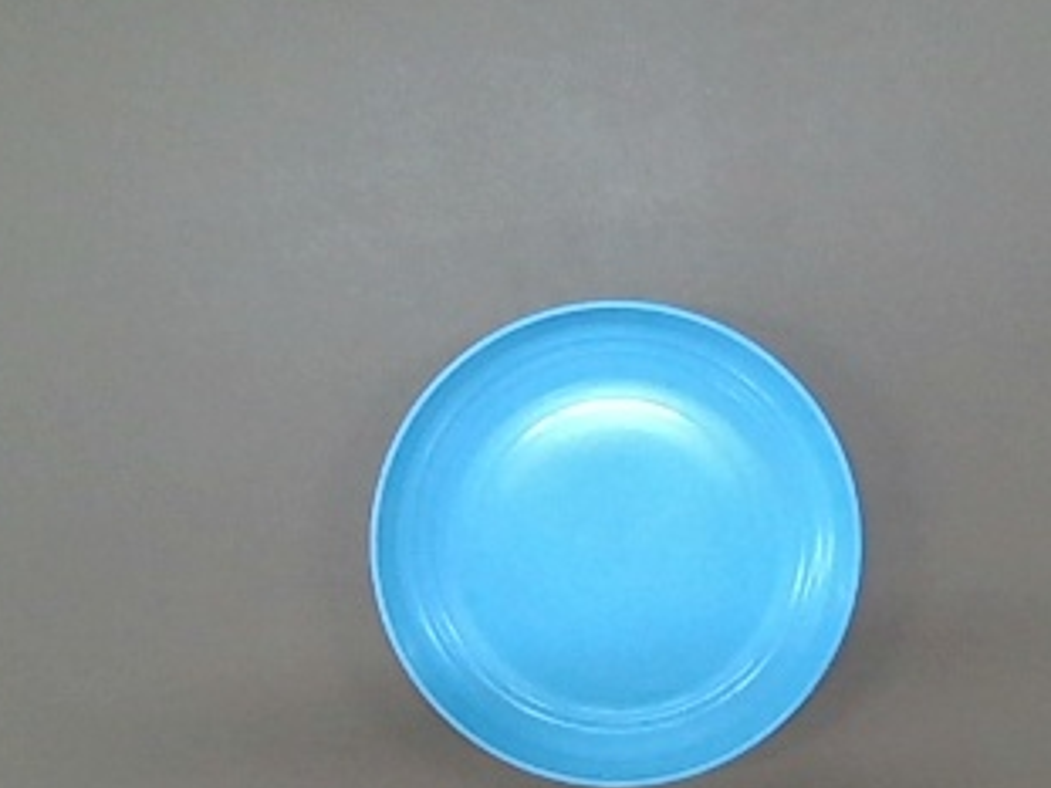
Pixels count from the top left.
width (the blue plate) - 0.196 metres
